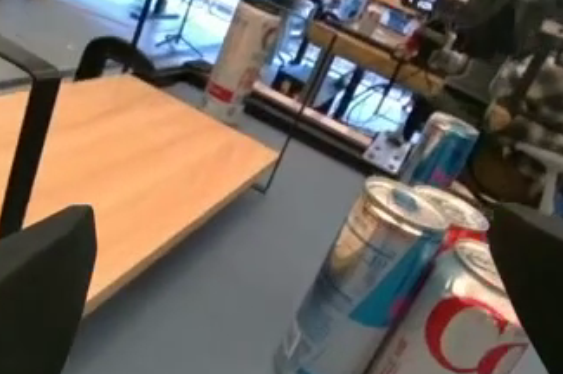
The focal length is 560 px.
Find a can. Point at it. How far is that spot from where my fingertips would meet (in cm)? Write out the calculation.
Where the fingertips would meet: at (294, 229), depth ≈ 11.0 cm
Can: at (385, 246), depth ≈ 32.0 cm
Ahead = object depth − fingertip depth = 32.0 − 11.0 = 21.0 cm
Right of the fingertips ≈ 7.2 cm
Down from the fingertips ≈ 4.7 cm
Distance = √(ahead² + right² + down²) = √(21.0² + 7.2² + 4.7²) = 22.7 cm
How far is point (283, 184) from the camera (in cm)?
63.9
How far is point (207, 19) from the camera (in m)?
3.468
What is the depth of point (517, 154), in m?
0.654
